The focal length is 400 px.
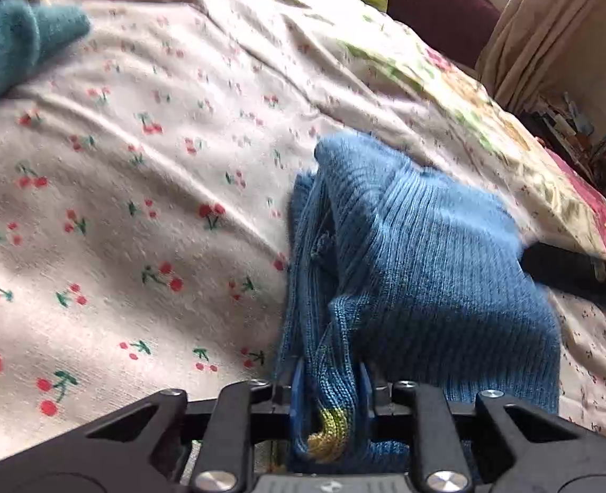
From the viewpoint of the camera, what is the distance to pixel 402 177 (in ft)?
0.770

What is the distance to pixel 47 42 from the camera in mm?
171

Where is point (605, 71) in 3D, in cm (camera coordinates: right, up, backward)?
(161.4, 99.9, -151.5)

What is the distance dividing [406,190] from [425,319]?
88 millimetres

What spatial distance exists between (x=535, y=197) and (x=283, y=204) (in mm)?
457

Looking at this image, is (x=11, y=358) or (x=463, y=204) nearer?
(x=11, y=358)

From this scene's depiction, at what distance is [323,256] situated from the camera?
19.4cm

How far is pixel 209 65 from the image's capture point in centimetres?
27.0

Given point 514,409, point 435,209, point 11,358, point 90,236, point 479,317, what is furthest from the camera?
point 435,209

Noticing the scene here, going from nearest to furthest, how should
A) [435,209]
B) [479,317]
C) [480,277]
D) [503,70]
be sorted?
[479,317] < [480,277] < [435,209] < [503,70]

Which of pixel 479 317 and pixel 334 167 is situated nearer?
pixel 479 317

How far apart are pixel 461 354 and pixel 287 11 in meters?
0.471

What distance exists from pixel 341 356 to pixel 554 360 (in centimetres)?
13.4

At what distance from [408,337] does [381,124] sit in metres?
0.261

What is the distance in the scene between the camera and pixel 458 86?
803 millimetres

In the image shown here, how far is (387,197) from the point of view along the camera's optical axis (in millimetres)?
213

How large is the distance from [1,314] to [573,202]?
875 mm

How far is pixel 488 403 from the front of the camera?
0.084m

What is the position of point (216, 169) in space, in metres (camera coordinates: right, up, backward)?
(-0.047, 0.042, -0.209)

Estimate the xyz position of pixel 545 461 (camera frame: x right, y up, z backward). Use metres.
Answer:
(0.045, -0.039, -0.055)

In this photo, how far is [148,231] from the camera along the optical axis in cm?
17.0

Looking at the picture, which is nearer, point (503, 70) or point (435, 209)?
point (435, 209)

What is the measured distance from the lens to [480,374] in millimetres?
168
